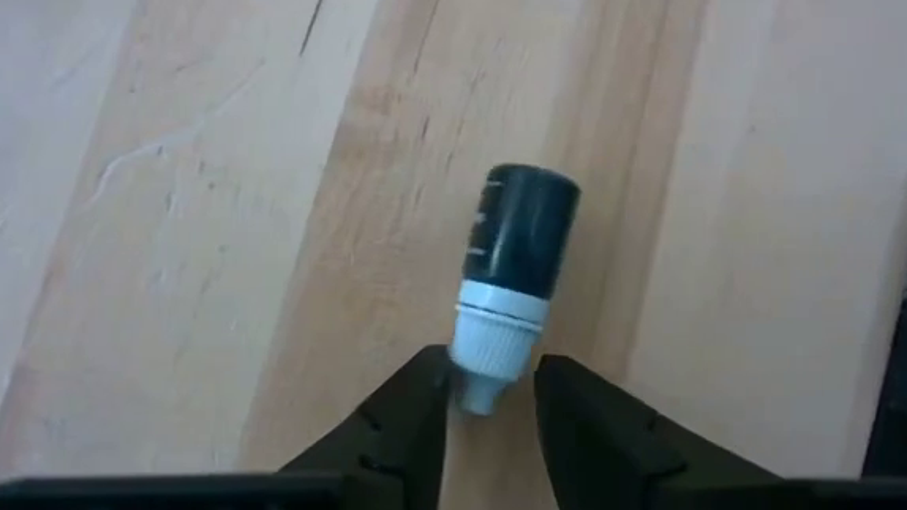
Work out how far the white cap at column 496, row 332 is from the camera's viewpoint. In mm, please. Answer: 90 mm.
